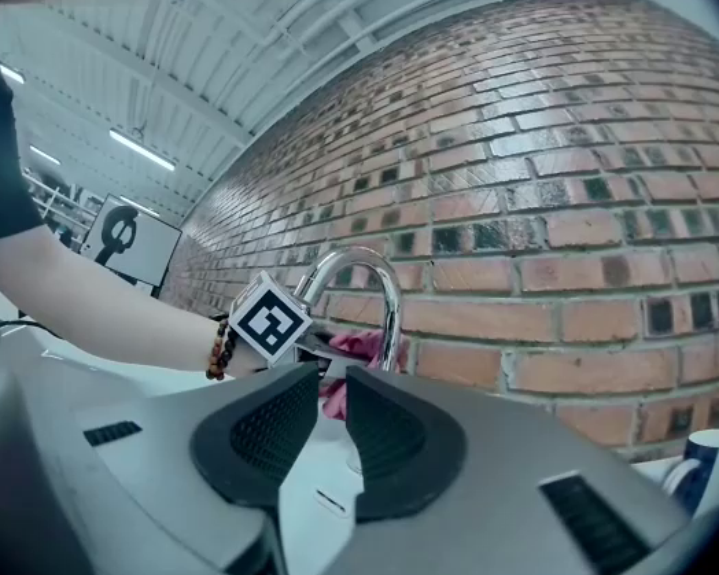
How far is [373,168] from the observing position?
1.531 feet

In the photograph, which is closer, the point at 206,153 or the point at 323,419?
the point at 323,419

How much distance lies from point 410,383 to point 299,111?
1.559 meters

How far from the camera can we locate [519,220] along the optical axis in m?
0.263

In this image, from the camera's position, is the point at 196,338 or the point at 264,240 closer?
the point at 196,338

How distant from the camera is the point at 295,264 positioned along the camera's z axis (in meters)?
0.527

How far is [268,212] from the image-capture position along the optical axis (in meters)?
0.742

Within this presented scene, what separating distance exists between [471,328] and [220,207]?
1.786m

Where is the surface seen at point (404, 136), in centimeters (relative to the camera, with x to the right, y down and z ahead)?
(12.1, -37.3, 44.0)

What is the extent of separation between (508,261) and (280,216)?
667mm

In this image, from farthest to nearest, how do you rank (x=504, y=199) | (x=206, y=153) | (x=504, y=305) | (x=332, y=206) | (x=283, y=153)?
(x=206, y=153)
(x=283, y=153)
(x=332, y=206)
(x=504, y=199)
(x=504, y=305)

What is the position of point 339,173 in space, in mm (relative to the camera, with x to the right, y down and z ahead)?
(-52, -327, 540)

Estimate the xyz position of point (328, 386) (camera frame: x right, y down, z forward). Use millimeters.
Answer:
(-41, 140, 279)

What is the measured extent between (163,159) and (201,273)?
242.4 centimetres

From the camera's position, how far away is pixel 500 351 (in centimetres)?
24.3

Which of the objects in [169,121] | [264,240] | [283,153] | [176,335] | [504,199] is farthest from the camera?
[169,121]

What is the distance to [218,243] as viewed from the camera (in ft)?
3.351

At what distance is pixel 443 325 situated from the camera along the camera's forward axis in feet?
0.959

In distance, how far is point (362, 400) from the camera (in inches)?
3.94

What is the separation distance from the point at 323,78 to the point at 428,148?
1395 mm

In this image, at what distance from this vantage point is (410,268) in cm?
34.6

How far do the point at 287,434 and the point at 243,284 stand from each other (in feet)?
2.307

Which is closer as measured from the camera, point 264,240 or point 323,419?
point 323,419
